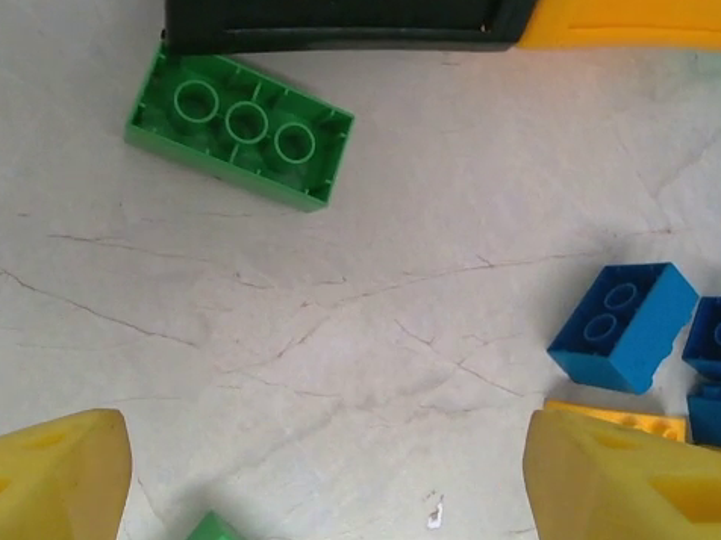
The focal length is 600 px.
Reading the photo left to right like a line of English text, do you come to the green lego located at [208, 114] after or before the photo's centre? before
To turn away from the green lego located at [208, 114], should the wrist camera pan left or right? right
